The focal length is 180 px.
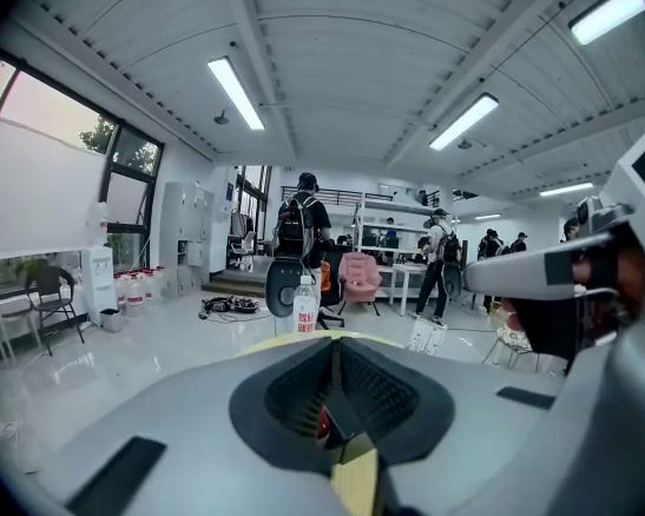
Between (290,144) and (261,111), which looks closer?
(261,111)

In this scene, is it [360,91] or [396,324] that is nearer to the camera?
[360,91]

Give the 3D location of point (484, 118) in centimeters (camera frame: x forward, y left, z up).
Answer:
(141.2, -211.7, 187.7)

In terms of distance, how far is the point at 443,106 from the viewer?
138.2cm

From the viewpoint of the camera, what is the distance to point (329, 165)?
11.448 ft

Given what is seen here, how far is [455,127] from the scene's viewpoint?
4.848 ft

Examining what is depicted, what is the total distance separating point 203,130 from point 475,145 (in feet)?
15.765

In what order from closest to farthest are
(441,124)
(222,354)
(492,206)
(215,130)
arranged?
(222,354) → (441,124) → (215,130) → (492,206)

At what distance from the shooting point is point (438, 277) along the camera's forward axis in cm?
233.8

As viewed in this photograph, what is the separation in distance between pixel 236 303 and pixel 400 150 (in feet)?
11.759

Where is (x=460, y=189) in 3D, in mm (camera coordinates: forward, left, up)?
(3432, -3351, 1689)

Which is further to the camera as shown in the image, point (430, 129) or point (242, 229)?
point (242, 229)

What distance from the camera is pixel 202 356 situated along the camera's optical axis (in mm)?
1371

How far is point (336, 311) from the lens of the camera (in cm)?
267.0

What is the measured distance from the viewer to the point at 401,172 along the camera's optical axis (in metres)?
3.463

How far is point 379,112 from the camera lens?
1914 mm

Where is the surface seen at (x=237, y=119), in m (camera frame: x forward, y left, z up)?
(2.287, 1.409, 2.196)

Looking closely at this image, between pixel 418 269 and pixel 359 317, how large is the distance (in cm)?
123.2

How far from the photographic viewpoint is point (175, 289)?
7.893 feet

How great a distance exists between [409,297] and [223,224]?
4187 millimetres

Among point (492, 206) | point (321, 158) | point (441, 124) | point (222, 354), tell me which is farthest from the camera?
point (492, 206)

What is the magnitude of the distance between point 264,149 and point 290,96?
1.752 m

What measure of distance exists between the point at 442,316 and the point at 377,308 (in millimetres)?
1089
